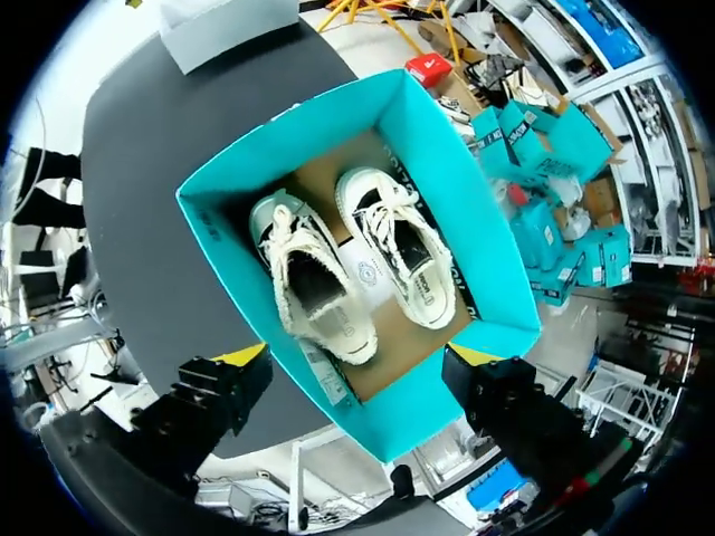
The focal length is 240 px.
Query: Estimate the camera's range to the surface at (337, 300).
A) 280 mm
B) 138 mm
Result: A)
Query: Estimate depth: the surface at (335, 450).
A) 515 mm
B) 1110 mm
C) 2395 mm
Result: B)
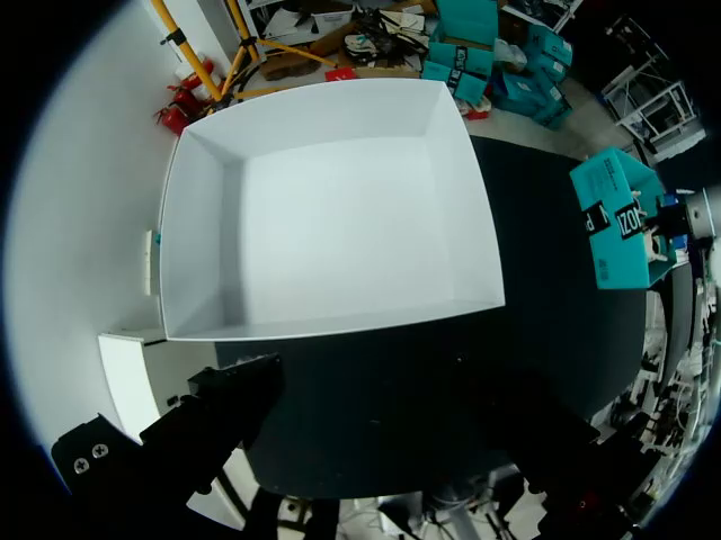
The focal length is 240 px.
Query: Estimate the camera's range to the surface at (381, 261).
A) 1630 mm
B) 752 mm
C) 347 mm
Result: C)
Query: Estimate depth: the surface at (423, 75).
A) 574 mm
B) 923 mm
C) 1486 mm
Result: B)
